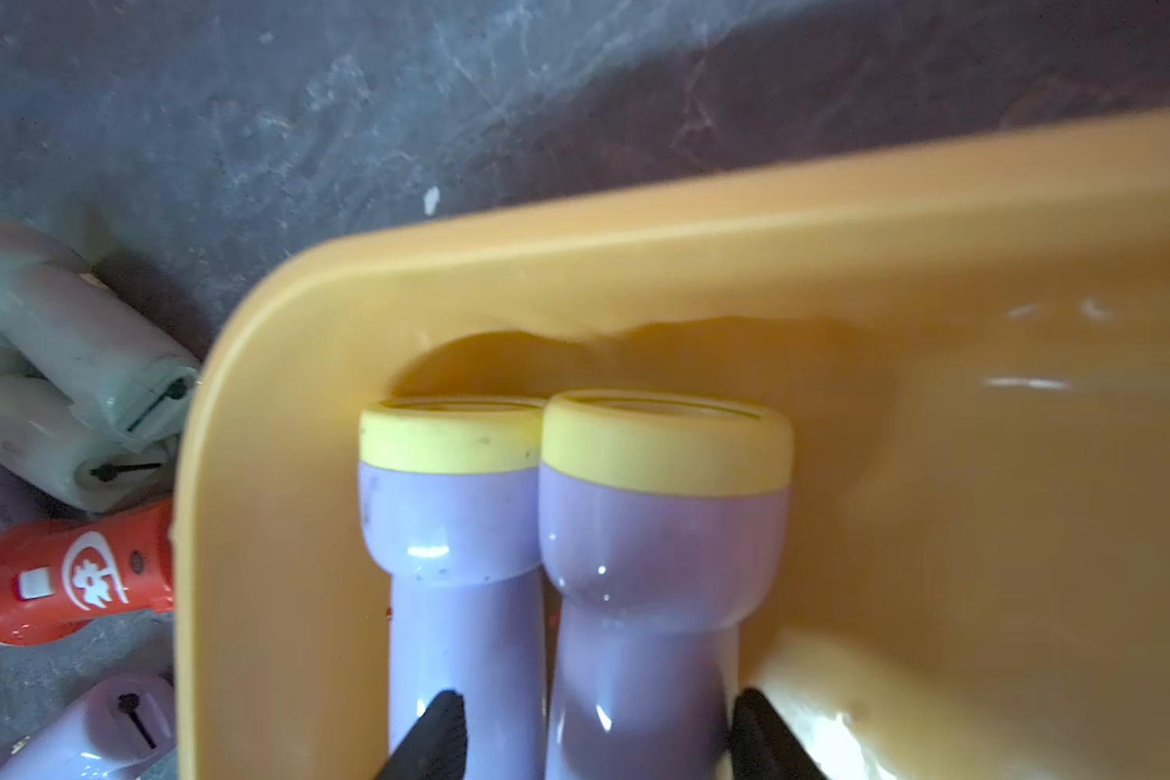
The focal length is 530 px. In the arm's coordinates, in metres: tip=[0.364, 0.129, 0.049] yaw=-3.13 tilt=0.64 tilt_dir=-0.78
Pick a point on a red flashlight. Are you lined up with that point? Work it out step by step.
Red flashlight: pixel (58, 575)
Going straight down, the gripper lands at: (592, 728)
Offset right in the image ~ -0.219 m
Offset up in the image ~ -0.004 m
Image right, in the arm's axes = (cos(yaw), sin(yaw)) = (cos(-3.13), sin(-3.13)) = (-1.000, -0.012)
Image up, in the arm's axes = (-sin(yaw), cos(yaw)) = (0.012, -1.000)
Move = offset right * image right + offset up * image up = -0.219 * (-1.000, -0.012) + (-0.004) * (0.012, -1.000) = (0.219, 0.007) m
New position = tip + move = (0.364, 0.129) + (0.219, 0.007) = (0.583, 0.136) m
Length of the move = sqrt(0.219**2 + 0.007**2) = 0.219 m
Lined up (within 0.02 m)? 0.219 >= 0.02, so no
